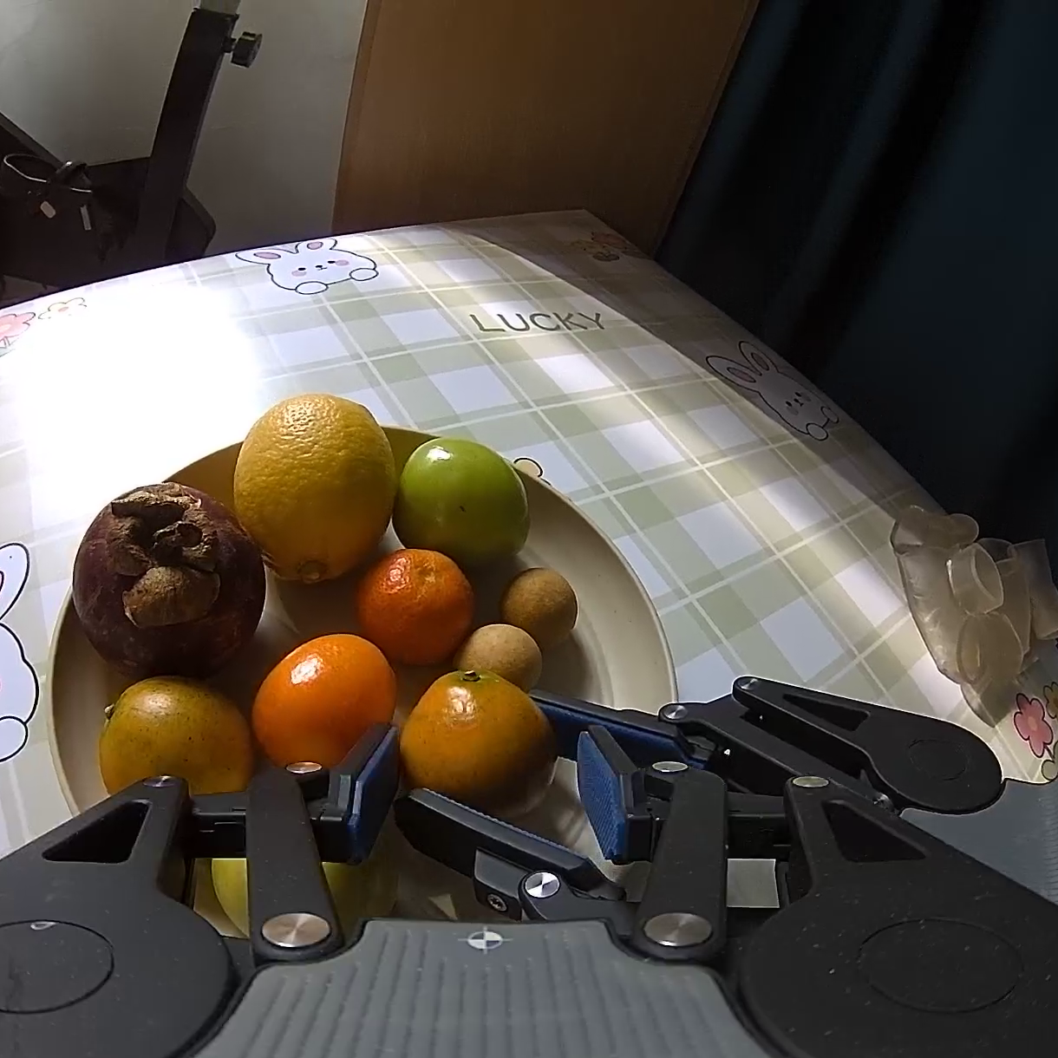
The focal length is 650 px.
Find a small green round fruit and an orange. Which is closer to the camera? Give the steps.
Small green round fruit: at (463, 503), depth ≈ 20.9 cm
Orange: at (333, 687), depth ≈ 16.5 cm
Depths: 16.5 < 20.9
Closer to the camera: orange
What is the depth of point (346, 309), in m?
0.340
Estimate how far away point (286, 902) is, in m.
0.066
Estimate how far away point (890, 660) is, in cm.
26.8
